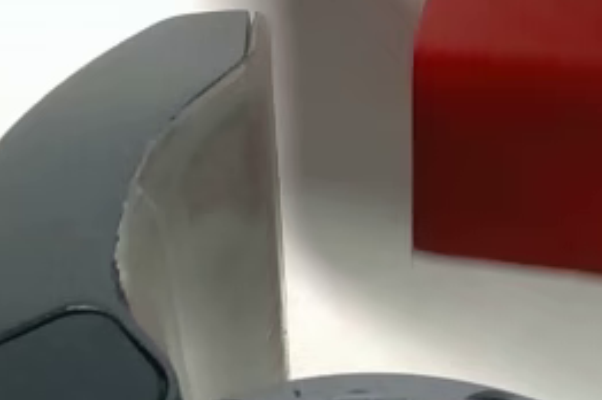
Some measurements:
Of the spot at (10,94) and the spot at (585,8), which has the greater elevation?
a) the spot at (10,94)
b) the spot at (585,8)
b)
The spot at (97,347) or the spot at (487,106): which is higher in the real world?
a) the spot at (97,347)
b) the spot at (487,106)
a)
